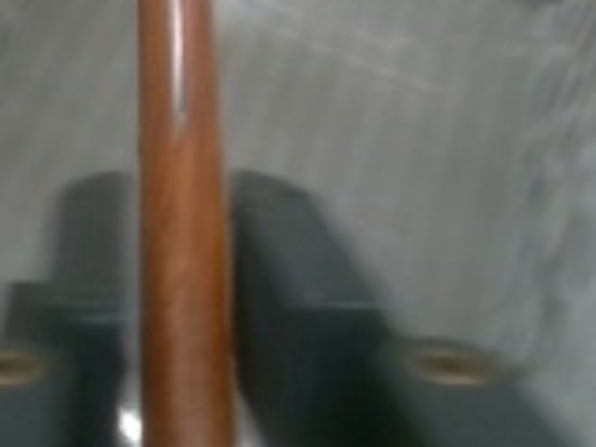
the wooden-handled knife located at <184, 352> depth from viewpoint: 8.6 cm
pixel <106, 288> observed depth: 7.8 cm
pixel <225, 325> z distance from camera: 9.1 cm
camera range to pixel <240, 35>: 24.2 cm
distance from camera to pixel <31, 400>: 6.4 cm
